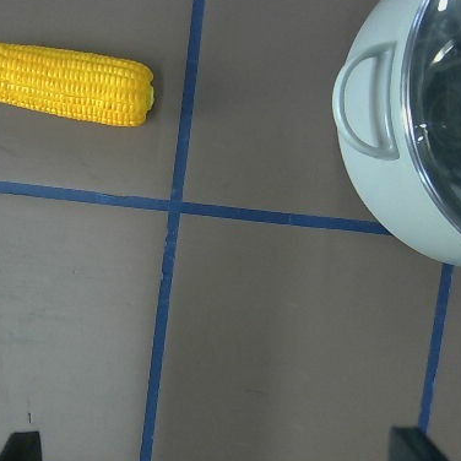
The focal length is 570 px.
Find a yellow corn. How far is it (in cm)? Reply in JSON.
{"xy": [60, 82], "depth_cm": 42.3}
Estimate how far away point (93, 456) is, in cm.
49.1
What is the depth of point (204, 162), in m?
0.47
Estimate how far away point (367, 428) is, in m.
0.50
